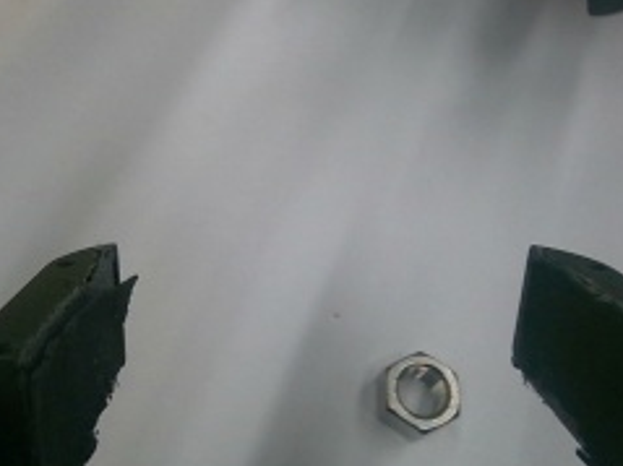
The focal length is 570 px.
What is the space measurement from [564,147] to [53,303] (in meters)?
0.201

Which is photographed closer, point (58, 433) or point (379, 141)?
point (58, 433)

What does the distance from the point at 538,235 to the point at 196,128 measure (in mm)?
127

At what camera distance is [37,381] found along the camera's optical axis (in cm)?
6.5

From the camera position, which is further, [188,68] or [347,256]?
[188,68]

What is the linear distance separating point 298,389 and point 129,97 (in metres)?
0.127

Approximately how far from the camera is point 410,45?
9.47 inches

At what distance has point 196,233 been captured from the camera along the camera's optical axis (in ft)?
0.618

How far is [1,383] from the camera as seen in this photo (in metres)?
0.064

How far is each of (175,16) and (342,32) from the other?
70 millimetres

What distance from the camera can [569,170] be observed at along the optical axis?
0.216 metres

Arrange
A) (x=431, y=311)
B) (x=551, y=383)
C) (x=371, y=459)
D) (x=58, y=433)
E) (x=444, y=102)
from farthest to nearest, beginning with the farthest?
(x=444, y=102) > (x=431, y=311) > (x=371, y=459) > (x=551, y=383) > (x=58, y=433)

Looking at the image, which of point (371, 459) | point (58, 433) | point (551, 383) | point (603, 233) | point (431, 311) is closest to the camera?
point (58, 433)

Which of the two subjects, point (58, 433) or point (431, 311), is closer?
point (58, 433)

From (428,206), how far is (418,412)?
0.072 metres

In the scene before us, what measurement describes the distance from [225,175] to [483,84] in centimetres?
11.2

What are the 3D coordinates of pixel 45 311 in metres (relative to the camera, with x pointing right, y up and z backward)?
(-0.036, -0.011, -0.073)

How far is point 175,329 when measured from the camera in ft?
0.563

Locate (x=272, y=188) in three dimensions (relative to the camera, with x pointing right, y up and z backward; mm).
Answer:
(-14, 15, -200)

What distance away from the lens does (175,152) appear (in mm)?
203

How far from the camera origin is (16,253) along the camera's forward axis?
0.583 ft

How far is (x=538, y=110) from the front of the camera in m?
0.230

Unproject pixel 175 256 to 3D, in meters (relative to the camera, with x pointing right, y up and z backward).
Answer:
(-0.045, -0.008, -0.183)
